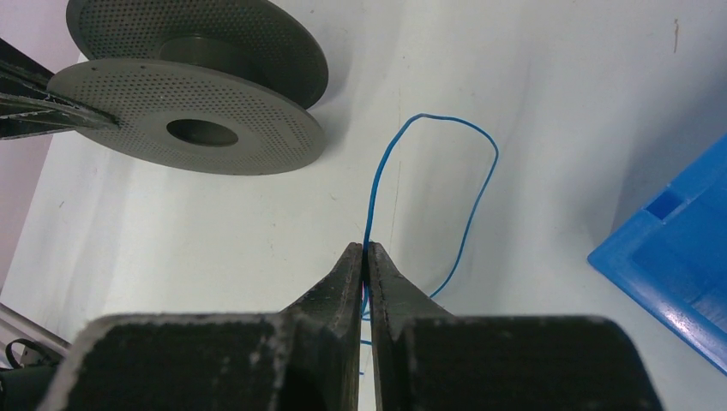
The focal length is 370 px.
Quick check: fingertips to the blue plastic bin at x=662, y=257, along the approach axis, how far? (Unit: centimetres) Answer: approximately 4.1cm
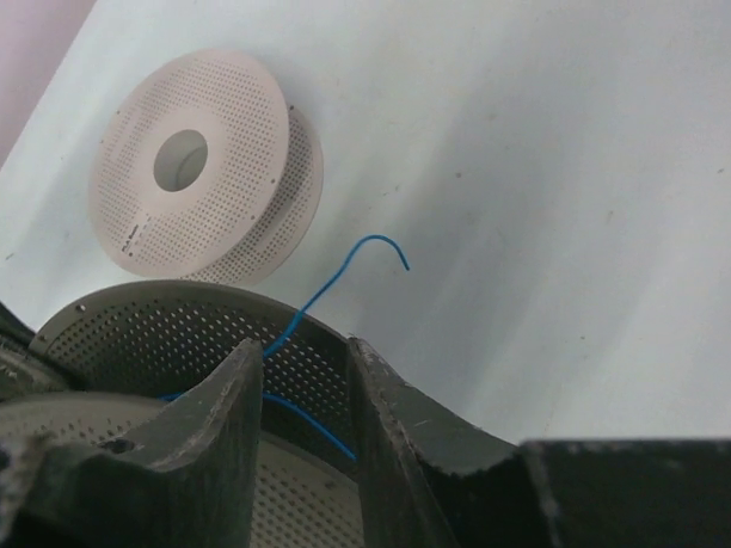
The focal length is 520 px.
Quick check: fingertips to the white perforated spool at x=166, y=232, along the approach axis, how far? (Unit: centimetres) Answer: approximately 21.0cm
